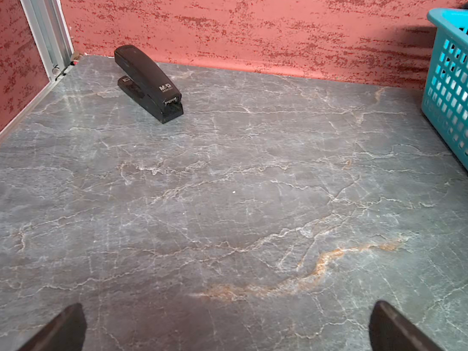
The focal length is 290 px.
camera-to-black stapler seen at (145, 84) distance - 31.9 cm
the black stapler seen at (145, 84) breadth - 5.0 cm
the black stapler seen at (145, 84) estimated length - 10.6 cm
